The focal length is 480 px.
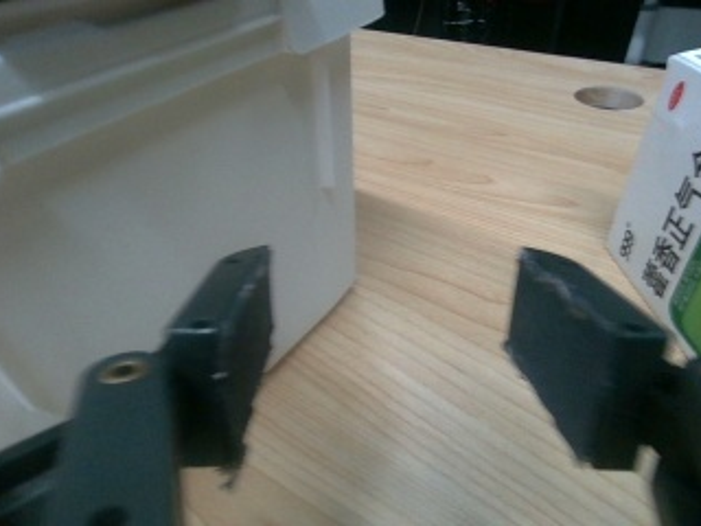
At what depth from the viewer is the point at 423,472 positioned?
154mm

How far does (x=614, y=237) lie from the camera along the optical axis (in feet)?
0.742

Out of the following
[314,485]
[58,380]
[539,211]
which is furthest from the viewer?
[539,211]

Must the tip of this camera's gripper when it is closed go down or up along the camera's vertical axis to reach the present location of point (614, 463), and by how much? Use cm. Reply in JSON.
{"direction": "down", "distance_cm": 2.5}

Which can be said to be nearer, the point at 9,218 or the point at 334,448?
the point at 9,218

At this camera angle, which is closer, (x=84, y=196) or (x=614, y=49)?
(x=84, y=196)

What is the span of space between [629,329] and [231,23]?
0.318ft

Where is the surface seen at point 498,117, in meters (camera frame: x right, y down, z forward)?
(0.112, -0.110, 0.360)

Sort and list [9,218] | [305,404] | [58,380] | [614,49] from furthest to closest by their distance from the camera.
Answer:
[614,49] > [305,404] > [58,380] > [9,218]

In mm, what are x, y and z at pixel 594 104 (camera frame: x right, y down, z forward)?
(191, -124, 372)

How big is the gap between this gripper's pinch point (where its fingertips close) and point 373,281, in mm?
113

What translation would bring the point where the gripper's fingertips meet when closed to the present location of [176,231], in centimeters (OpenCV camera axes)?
(-5.1, -1.4, 0.5)

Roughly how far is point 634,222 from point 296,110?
0.159 m

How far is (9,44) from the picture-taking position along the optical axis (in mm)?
73

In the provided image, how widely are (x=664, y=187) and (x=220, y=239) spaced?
6.66 inches

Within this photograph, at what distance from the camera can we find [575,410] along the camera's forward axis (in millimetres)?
78

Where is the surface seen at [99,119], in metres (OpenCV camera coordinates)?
(-0.046, -0.026, 0.087)

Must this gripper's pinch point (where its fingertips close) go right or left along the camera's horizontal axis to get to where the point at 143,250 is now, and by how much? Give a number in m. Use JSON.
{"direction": "left", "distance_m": 0.056}

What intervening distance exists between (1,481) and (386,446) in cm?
12.2

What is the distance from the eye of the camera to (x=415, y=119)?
0.364 m

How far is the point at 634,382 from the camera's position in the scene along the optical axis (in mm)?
70

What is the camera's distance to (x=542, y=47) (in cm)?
159.7

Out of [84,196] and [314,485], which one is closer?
[84,196]

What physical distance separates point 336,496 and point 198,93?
12.4 centimetres

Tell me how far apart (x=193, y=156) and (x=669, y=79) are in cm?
17.6

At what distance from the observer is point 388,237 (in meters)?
0.251

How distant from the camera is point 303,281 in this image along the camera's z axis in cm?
17.7
